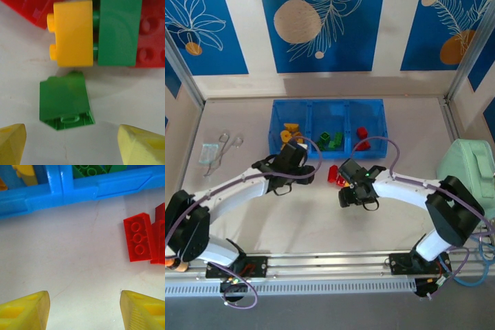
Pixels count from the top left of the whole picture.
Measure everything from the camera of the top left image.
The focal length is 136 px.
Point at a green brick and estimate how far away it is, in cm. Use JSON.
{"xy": [64, 103], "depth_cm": 8.0}
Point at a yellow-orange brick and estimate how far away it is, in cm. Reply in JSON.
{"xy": [72, 32], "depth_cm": 6.7}
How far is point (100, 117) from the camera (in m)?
0.111
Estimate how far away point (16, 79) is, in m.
0.110
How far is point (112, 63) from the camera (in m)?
0.069
